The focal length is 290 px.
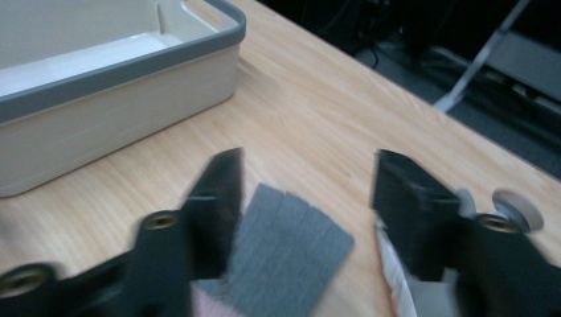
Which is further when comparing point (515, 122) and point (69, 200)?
point (515, 122)

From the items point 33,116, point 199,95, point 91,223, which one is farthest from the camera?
point 199,95

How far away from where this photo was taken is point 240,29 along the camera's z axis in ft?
0.877

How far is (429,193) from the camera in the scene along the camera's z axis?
2.84 inches

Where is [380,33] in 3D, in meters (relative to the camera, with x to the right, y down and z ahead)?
(0.611, -0.760, 1.744)

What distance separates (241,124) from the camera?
31.2cm

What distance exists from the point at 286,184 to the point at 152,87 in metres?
0.144

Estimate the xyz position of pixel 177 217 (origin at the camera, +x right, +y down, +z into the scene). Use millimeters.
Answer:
(-24, 14, 69)

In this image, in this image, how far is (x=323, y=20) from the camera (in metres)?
1.340

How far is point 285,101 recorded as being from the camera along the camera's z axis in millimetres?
349

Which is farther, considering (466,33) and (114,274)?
(466,33)

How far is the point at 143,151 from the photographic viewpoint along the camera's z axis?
0.885ft

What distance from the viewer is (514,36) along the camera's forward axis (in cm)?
118.9

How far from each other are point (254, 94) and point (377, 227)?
205 mm

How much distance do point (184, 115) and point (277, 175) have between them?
115 millimetres

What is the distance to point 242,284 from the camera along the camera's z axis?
0.196 meters

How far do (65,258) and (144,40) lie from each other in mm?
296

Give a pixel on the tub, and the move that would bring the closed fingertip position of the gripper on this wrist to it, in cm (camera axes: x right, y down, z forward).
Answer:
(134,73), offset (-11.9, -7.1, 10.4)
